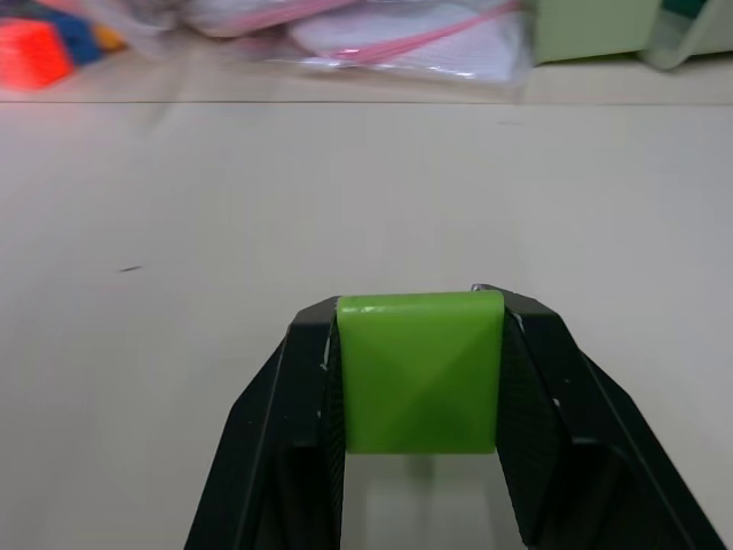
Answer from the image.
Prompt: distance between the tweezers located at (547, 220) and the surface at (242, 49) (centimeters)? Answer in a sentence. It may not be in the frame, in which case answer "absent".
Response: absent

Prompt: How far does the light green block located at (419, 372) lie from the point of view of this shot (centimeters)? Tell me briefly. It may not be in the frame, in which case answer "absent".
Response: 8.0cm from the camera.

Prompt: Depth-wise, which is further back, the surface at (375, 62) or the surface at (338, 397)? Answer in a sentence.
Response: The surface at (375, 62) is deeper.

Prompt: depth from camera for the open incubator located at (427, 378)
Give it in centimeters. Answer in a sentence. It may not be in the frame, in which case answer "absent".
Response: absent

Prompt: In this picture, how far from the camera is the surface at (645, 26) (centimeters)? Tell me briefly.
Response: Somewhere near 29.6cm.

